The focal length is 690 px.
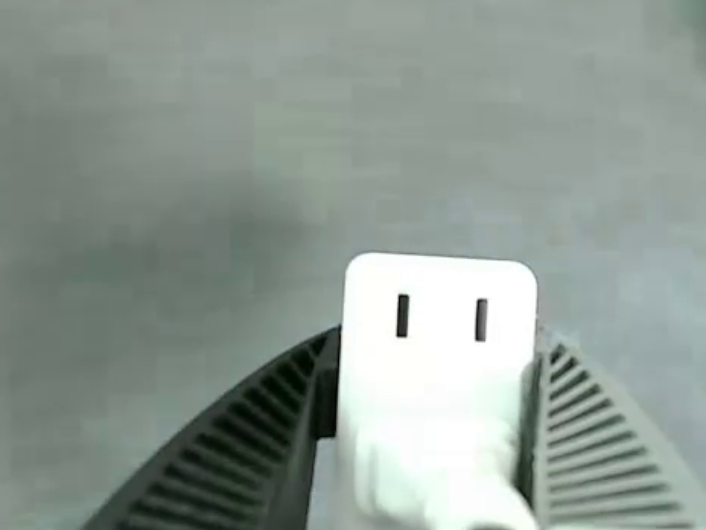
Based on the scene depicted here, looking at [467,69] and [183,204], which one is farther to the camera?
[183,204]

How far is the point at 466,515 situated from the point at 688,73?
16.0 centimetres

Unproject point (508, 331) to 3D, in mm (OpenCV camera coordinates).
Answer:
(25, 11, 111)

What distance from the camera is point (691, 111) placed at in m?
0.19

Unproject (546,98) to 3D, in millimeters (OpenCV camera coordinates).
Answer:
(58, -50, 201)

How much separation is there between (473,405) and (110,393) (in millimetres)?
181

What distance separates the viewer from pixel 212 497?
0.296 ft

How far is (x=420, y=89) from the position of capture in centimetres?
21.2

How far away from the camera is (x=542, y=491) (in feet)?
0.28

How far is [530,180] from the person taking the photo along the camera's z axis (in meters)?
0.20

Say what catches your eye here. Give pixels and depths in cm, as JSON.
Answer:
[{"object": "white two-slot socket", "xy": [440, 319], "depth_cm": 11.1}]

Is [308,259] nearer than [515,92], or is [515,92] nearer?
[515,92]

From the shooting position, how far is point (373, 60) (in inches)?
8.49

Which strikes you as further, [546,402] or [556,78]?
[556,78]

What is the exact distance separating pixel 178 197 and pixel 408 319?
14.9 centimetres

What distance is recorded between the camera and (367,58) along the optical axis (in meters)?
0.22

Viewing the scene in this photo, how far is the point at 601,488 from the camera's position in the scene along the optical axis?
0.278 ft

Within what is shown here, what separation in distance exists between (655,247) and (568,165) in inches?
1.36
